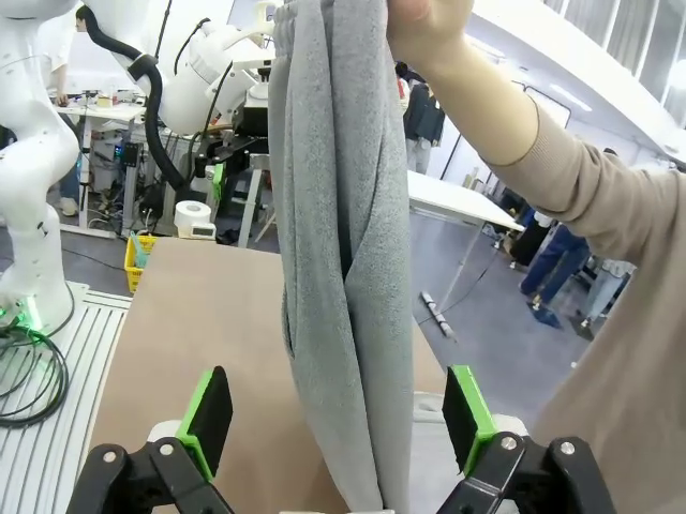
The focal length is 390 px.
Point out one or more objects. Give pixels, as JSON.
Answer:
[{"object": "pants", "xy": [344, 269]}]

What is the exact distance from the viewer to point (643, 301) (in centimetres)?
41.2

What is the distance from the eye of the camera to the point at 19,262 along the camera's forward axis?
55.5cm

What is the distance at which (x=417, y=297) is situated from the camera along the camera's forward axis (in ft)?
9.241

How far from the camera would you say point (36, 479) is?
1.309ft

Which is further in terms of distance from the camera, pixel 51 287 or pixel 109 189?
pixel 109 189

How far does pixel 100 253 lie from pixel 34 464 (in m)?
1.959

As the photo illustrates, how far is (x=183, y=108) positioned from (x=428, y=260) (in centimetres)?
312.4

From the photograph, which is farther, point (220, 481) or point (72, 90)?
point (72, 90)

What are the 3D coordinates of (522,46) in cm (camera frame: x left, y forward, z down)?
(-223.5, 393.6, -278.7)

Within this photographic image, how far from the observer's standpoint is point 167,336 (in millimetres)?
590

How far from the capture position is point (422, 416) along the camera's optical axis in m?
0.608

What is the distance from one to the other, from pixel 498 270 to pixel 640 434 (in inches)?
143.20

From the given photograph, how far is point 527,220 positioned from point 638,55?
10.171 feet

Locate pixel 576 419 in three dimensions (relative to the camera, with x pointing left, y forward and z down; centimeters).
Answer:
(-35.1, 48.4, 22.5)

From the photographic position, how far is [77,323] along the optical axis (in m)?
0.692

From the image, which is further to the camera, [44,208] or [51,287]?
[51,287]

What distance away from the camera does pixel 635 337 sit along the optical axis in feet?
1.363
